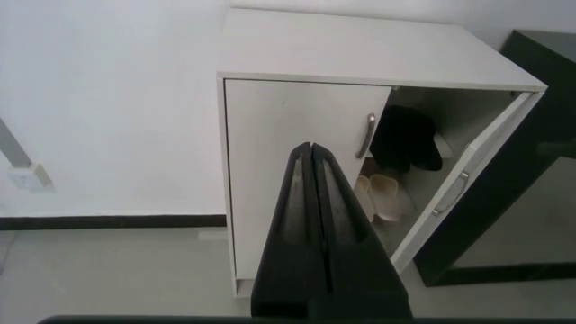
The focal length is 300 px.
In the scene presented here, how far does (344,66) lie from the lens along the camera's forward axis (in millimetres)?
443

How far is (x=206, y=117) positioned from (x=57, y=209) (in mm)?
659

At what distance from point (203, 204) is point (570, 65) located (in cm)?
102.7

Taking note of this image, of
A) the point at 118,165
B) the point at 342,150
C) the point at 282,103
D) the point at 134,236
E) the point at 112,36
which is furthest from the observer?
the point at 134,236

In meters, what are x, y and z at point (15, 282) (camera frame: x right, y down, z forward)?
(-0.862, 0.371, 0.931)

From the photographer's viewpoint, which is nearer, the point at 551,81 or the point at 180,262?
the point at 551,81

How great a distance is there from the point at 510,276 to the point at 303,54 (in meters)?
1.186

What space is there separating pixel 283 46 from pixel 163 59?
34.3cm

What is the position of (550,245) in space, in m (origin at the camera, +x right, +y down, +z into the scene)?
(0.858, 0.258, 0.943)

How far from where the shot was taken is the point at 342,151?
1.704 feet

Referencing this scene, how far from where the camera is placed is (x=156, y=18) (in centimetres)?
61.0

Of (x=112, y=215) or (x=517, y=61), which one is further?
(x=112, y=215)

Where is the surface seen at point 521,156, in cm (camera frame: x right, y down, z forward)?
(54.1, -2.2, 66.7)

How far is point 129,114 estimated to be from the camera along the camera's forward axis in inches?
29.91

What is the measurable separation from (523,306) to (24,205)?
177.8cm

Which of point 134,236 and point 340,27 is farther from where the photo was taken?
point 134,236

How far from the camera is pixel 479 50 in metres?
0.563

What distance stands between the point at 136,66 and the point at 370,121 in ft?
1.788

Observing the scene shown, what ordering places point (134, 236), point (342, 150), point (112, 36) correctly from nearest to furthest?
point (342, 150), point (112, 36), point (134, 236)

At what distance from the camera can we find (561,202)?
743 mm

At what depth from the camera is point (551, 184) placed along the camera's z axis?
2.192 ft

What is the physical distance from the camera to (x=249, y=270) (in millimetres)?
802

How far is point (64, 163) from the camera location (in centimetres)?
85.2
